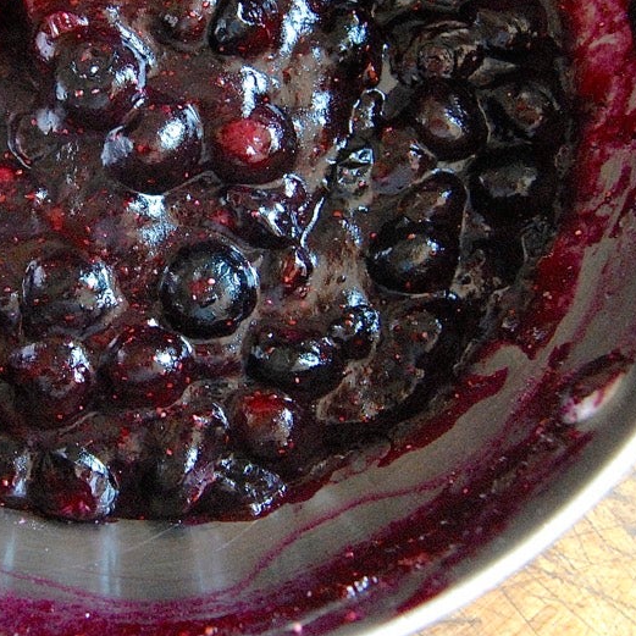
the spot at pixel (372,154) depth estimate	0.183 meters
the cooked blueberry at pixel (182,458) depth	0.176 meters
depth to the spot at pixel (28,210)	0.185 meters
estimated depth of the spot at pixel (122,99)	0.178 meters
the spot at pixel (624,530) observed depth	0.193 meters
